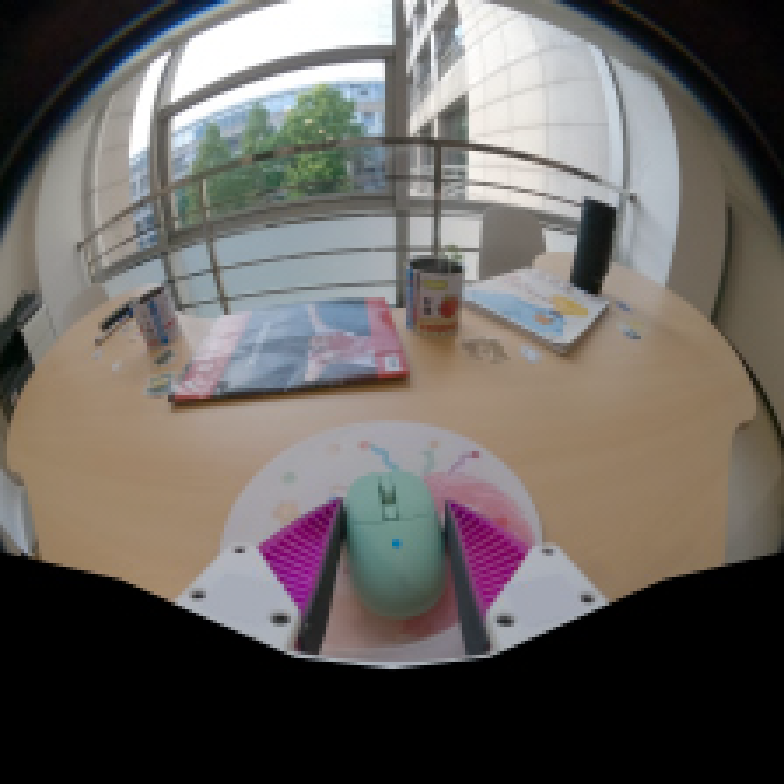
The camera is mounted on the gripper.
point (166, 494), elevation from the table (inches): 0.0
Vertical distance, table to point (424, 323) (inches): 0.8
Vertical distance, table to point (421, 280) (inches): 2.9
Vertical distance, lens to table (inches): 7.9
